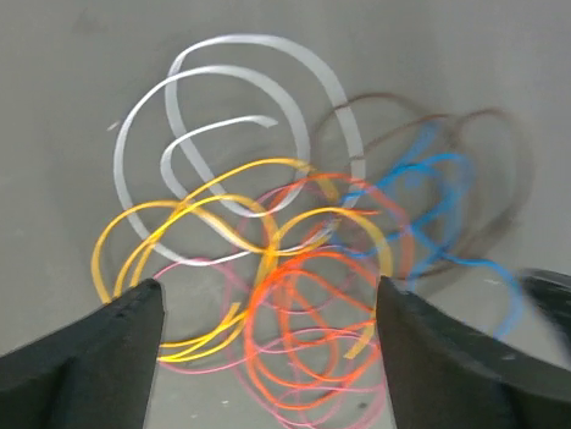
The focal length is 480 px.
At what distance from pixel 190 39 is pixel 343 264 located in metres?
0.168

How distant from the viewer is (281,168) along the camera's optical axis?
0.978 ft

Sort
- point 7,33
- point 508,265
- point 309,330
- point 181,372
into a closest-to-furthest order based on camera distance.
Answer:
point 7,33 → point 181,372 → point 309,330 → point 508,265

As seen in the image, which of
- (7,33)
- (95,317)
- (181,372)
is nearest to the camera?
(95,317)

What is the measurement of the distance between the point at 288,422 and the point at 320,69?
0.232m

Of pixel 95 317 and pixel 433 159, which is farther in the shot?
pixel 433 159

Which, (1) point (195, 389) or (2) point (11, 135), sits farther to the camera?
(1) point (195, 389)

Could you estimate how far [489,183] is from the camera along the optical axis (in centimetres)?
34.4

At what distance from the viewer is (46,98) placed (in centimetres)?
25.5

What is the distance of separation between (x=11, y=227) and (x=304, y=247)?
0.172 m

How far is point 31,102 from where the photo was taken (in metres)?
0.253

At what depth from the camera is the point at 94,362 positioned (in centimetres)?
8.9

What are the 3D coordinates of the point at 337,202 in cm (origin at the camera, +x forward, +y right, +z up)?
(31.1, 3.3, 0.8)

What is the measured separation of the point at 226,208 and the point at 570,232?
0.875ft

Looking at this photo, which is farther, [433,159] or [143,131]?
[433,159]

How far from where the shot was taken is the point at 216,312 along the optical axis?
0.971 feet

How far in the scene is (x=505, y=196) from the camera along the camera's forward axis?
34.9 centimetres

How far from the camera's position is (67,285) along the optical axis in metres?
0.269

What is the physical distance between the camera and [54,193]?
0.858 ft

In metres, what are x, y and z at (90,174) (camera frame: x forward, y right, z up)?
(0.266, -0.111, 0.023)

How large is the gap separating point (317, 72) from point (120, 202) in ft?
0.470

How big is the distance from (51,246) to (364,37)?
0.746ft

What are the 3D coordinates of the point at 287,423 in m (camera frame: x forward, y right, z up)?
(0.318, 0.001, -0.141)
